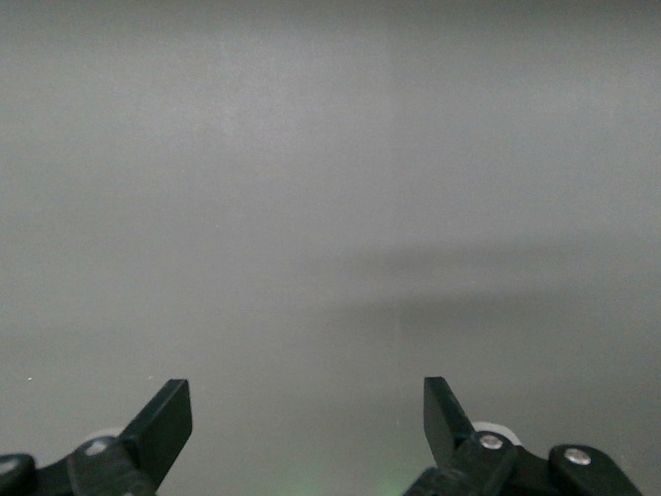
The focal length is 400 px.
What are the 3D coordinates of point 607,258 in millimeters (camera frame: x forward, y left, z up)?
(558, -386, -9)

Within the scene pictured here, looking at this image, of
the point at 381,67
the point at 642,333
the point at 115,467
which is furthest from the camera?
the point at 642,333

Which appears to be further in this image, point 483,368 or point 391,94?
point 483,368

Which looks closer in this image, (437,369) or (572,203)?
(572,203)

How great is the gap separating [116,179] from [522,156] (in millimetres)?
549

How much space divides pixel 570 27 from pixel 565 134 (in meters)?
0.130

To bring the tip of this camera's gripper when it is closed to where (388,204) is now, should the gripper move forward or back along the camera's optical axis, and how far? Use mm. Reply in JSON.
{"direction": "forward", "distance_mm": 381}

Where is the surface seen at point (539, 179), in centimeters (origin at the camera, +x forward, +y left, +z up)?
(53.6, -27.7, 9.9)

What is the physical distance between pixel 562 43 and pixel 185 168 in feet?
1.683

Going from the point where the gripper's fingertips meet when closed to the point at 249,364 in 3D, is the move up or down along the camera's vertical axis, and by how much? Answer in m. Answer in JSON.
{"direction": "down", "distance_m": 0.105}

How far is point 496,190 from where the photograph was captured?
1.772 ft

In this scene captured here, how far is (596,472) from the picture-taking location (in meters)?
0.091

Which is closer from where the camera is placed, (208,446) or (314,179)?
(314,179)

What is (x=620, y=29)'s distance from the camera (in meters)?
0.496

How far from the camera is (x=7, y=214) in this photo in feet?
1.820

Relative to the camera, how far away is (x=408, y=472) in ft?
2.082

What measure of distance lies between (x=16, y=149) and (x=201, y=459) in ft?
1.729

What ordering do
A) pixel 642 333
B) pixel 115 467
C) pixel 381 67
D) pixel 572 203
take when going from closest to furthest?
pixel 115 467 → pixel 381 67 → pixel 572 203 → pixel 642 333

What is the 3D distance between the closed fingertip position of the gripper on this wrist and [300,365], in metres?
0.448

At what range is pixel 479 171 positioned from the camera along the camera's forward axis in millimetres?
535

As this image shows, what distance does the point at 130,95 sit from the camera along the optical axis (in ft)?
1.706

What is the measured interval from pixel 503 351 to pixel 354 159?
0.355 m

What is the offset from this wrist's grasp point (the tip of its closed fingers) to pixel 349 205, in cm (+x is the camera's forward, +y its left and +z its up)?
(38.2, -3.2, 12.7)

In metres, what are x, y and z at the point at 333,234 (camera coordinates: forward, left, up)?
(0.555, 0.001, 0.025)

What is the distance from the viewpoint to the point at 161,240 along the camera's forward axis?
22.05 inches

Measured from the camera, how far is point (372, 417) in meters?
0.615

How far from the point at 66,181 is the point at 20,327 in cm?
23.6
